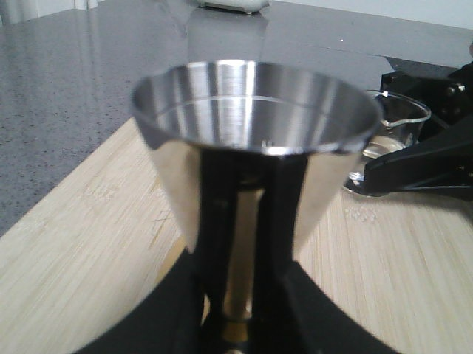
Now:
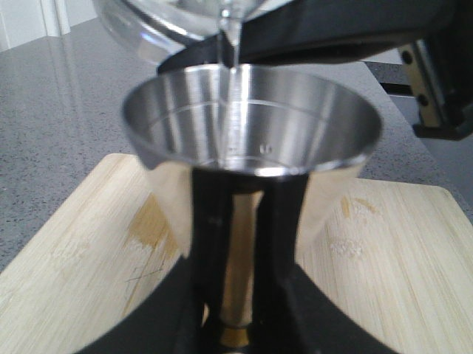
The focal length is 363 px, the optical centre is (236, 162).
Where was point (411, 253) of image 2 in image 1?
[422, 223]
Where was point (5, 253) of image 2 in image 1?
[37, 192]
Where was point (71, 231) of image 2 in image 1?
[101, 176]
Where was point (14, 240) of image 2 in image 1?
[45, 181]
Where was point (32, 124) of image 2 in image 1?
[61, 85]
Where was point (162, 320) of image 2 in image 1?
on the gripper
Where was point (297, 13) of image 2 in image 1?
moved
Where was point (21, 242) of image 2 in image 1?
[52, 184]
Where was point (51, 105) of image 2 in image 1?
[79, 70]
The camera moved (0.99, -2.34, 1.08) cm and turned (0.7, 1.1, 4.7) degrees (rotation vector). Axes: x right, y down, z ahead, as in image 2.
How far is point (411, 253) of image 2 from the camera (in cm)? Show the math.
In image 1: (422, 223)
Lens distortion: small
With the camera's turn undone = (422, 223) rotated by (-0.7, -1.1, -4.7) degrees = (418, 212)
Parallax in y = 212 − 253 = -41 px
Pixels from centre = 212 − 162 = 50 px
Depth = (focal length × move down − pixels from centre × move ahead) ÷ parallax = (363 × (-2.34) − 50 × 1.08) ÷ (-41) = (-849.42 − 54) ÷ (-41) = -903.42 ÷ (-41) = 22.0 cm
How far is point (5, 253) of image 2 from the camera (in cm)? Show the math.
In image 1: (37, 192)
Lens distortion: small
With the camera's turn undone = (37, 192) rotated by (-0.7, -1.1, -4.7) degrees = (31, 214)
Parallax in y = 214 − 253 = -39 px
Pixels from centre = 214 − 162 = 52 px
Depth = (focal length × move down − pixels from centre × move ahead) ÷ parallax = (363 × (-2.34) − 52 × 1.08) ÷ (-39) = (-849.42 − 56.16) ÷ (-39) = -905.58 ÷ (-39) = 23.2 cm
